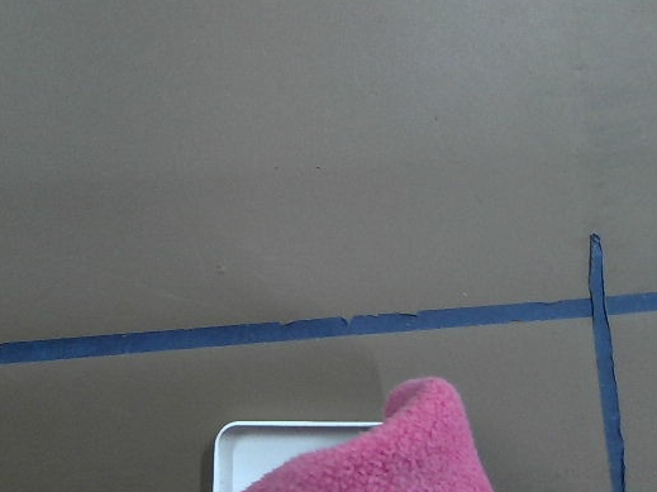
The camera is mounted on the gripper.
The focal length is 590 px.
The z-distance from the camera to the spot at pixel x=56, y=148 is 28.6 cm.
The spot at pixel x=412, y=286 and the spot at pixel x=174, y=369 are 12.6 cm apart.
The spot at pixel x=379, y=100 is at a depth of 31.3 cm.
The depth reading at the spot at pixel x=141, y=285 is 28.4 cm.
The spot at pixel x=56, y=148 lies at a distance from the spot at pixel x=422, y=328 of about 20.3 cm.
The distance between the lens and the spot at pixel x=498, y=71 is 32.4 cm.
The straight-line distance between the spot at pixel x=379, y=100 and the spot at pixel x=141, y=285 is 15.4 cm.
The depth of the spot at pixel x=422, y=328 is 30.1 cm.
